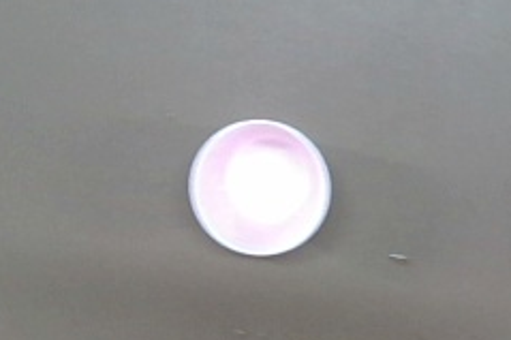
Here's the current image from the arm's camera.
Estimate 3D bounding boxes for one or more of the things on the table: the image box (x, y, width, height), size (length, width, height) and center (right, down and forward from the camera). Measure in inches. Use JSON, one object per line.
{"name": "small white bowl", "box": [188, 120, 143, 137], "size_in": [3.4, 3.4, 0.8], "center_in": [0.1, 0.4, 21.3]}

